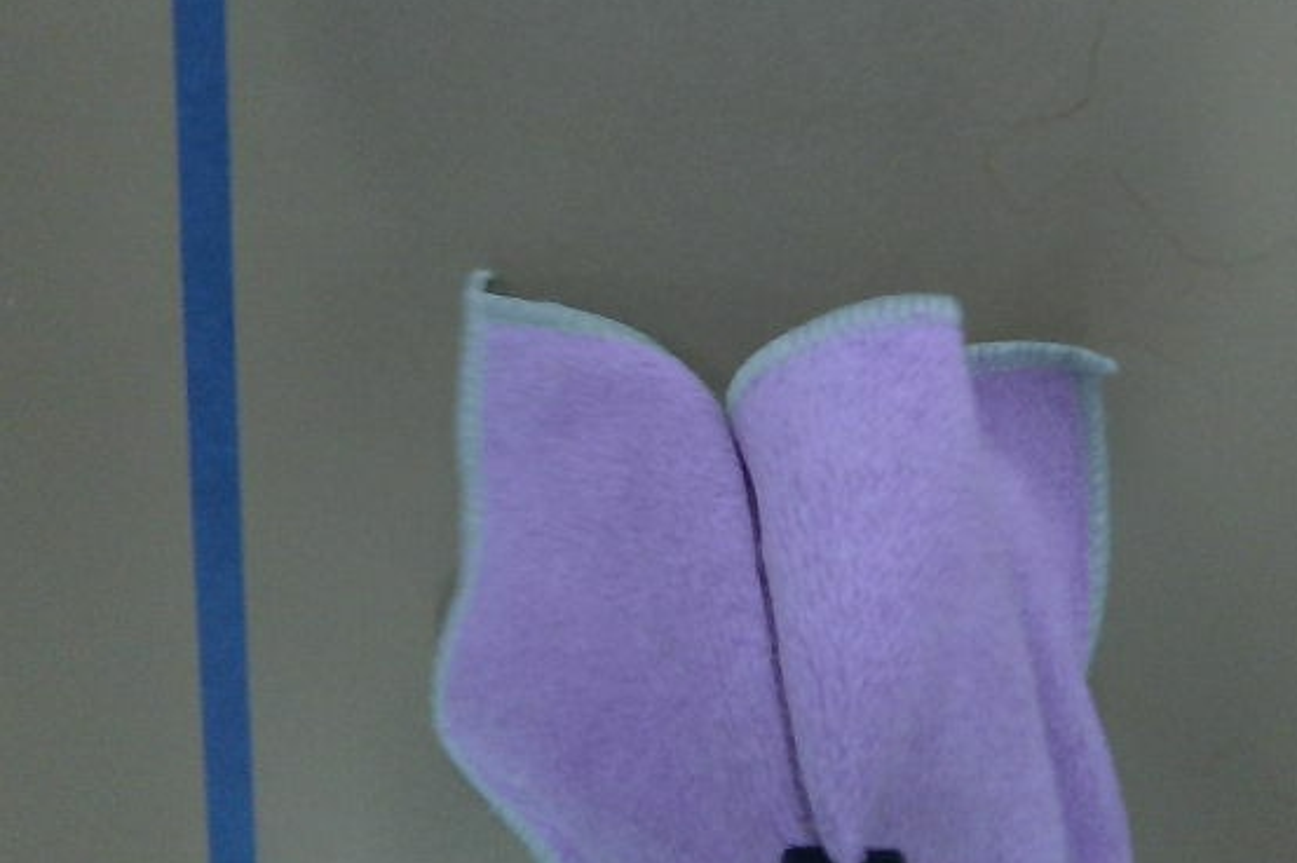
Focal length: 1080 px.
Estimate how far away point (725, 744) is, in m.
0.178
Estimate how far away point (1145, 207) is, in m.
0.219
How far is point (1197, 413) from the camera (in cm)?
22.6
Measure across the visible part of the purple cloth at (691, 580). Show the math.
Actual size ≈ 13.0 cm
Edge pixels: (463, 580), (1101, 580)
Size in pixels = 1101 - 463 = 638 px
